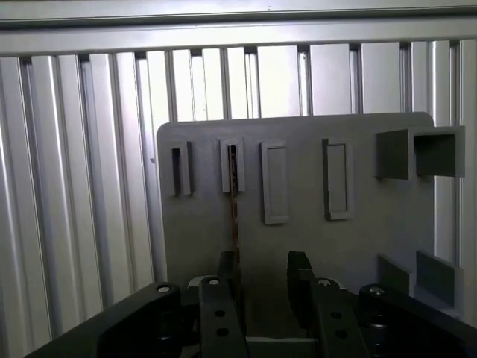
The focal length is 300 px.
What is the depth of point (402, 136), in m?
0.187
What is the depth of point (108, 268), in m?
0.220
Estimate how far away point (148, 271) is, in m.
0.220
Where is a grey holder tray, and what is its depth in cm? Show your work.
Location: (320, 195)
Edges: (165, 232), (433, 219)
Apparent size = √((433 − 165)² + (232 − 219)²) = 268 px
True size ≈ 20.5 cm
Depth = focal length × true size / apparent size = 300 × 20.5 / 268 = 22.9 cm
